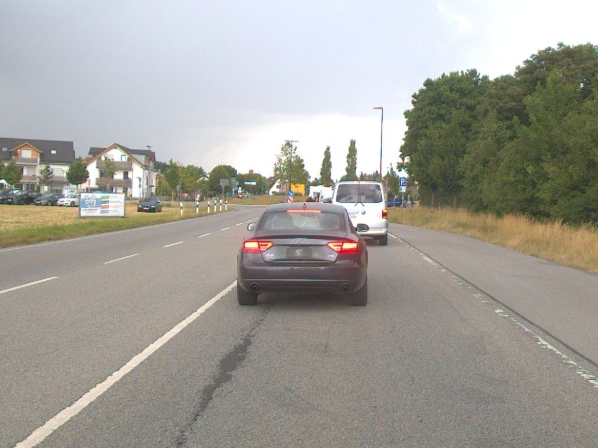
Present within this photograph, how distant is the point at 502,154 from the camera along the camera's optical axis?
43.6 metres

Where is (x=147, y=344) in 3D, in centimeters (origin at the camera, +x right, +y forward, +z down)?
(-156, 830, 119)

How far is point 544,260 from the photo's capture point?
21.5 meters

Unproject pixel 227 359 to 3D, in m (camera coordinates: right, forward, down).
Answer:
(-0.67, 7.57, 1.22)

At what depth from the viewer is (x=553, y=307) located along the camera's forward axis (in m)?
11.1

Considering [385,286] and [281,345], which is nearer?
[281,345]

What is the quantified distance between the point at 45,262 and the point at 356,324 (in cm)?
1117

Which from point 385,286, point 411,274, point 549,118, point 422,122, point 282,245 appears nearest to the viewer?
point 282,245

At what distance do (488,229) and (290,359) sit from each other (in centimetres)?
2933

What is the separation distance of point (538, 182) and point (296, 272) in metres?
29.6

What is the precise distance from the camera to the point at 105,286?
537 inches

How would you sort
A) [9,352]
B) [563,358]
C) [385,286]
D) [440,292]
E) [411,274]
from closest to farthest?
[563,358] < [9,352] < [440,292] < [385,286] < [411,274]

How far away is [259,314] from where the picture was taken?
10393mm

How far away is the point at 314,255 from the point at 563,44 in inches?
2225

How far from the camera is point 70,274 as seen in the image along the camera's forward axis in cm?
1586

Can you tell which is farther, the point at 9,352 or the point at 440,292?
the point at 440,292

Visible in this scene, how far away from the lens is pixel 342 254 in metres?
10.2

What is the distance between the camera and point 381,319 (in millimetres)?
9896

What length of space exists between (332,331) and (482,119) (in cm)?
5522

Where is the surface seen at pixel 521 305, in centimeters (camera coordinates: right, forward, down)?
(319, 1118, 113)

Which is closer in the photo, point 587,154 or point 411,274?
point 411,274

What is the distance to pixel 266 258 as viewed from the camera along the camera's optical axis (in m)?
10.2

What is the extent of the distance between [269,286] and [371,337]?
79.4 inches
